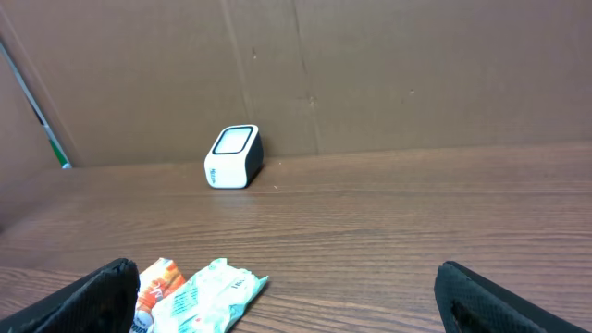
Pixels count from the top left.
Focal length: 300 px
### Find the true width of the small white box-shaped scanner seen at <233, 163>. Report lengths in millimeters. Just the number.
113

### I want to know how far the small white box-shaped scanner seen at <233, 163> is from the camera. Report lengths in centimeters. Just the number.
56.1

